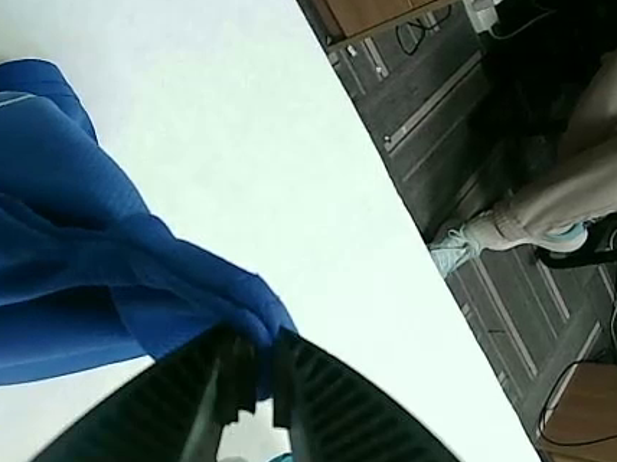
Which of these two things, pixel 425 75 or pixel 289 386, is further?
pixel 425 75

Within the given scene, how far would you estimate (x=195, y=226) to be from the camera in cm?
36.2

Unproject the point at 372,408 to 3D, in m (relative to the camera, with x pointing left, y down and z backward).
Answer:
(-0.011, 0.031, -0.114)

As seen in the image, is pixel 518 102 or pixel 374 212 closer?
pixel 374 212

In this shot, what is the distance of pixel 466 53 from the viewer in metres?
1.711

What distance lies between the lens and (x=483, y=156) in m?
1.726

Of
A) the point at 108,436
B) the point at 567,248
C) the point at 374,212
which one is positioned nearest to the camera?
the point at 108,436

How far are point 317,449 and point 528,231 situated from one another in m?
1.386

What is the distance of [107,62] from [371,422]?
0.926ft

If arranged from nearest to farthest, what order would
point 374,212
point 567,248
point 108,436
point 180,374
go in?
point 108,436, point 180,374, point 374,212, point 567,248

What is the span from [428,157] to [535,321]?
1.851ft

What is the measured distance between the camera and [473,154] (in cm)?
170.1

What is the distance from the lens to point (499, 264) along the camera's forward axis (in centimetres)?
170.1

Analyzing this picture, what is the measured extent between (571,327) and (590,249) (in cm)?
27.0

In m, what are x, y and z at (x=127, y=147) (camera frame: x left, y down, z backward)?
(0.095, -0.044, -0.341)

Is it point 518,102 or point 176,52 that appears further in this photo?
point 518,102

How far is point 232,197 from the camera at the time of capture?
378 mm

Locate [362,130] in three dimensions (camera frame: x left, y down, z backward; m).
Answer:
(-0.037, -0.069, -0.446)

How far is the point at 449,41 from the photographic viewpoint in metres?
1.675

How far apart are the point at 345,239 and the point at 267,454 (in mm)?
144

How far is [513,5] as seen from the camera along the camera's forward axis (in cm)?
175.0

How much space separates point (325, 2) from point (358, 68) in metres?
0.172

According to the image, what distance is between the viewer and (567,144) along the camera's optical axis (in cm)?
142.6
